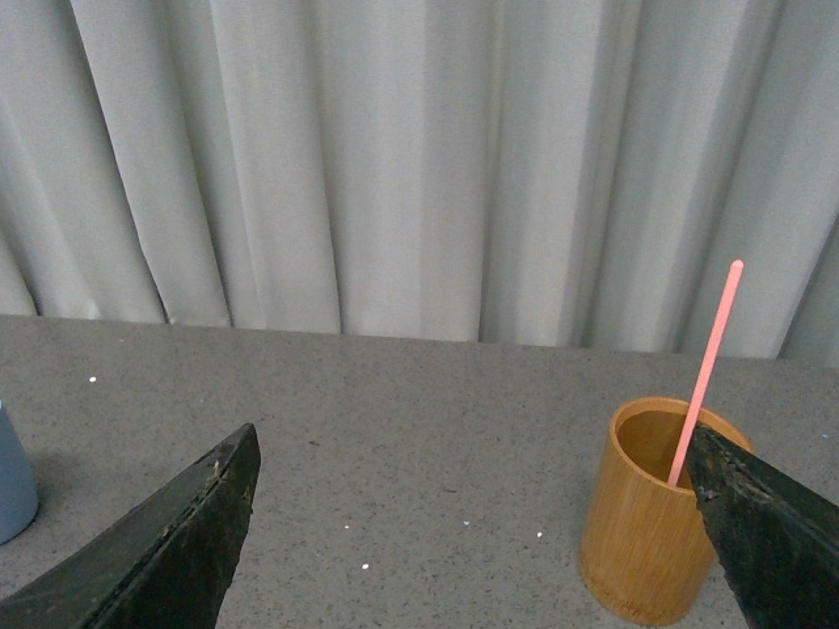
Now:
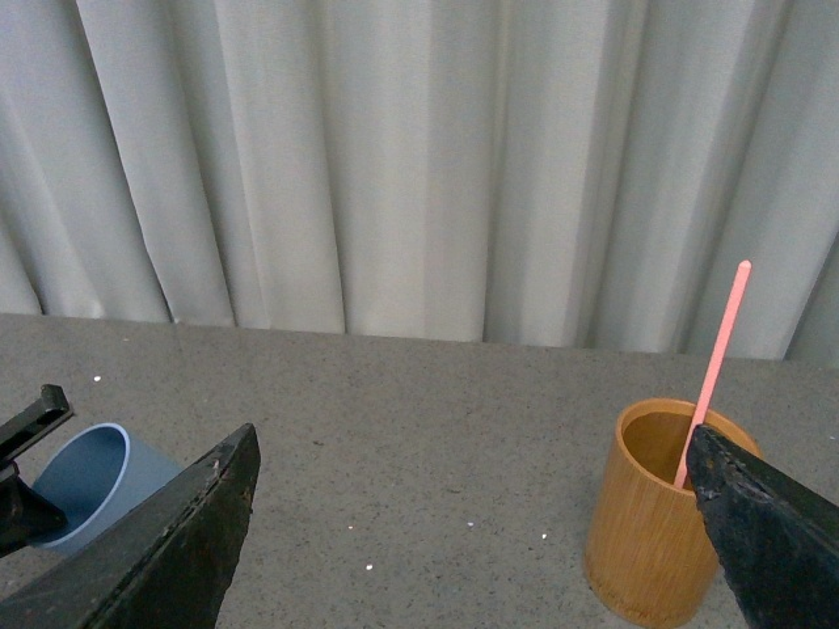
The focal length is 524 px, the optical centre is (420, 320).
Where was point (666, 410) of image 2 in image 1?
[660, 409]
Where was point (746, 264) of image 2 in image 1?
[738, 263]
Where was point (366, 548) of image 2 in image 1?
[362, 547]
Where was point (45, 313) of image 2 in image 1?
[40, 314]
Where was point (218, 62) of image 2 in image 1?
[213, 63]
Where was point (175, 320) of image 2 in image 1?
[170, 321]
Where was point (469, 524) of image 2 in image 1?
[465, 523]
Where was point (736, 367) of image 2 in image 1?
[730, 366]
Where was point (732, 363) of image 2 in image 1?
[726, 362]
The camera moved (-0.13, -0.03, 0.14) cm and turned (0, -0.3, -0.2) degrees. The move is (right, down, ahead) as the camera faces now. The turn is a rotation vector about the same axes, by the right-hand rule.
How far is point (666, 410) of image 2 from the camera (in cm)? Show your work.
Same point in image 1: (660, 409)
Lens distortion: small
Corrected for the turn = (660, 409) rotated by (0, 0.3, 0.2) degrees = (663, 410)
Disparity in x = 663 − 666 = -3 px, too small to triangulate
Estimated depth ≈ 34.1 cm
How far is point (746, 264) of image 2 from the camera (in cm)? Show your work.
Same point in image 1: (738, 263)
Lens distortion: small
Corrected for the turn = (738, 263) rotated by (0, 0.3, 0.2) degrees = (742, 264)
Disparity in x = 742 − 746 = -4 px, too small to triangulate
Estimated depth ≈ 31.8 cm
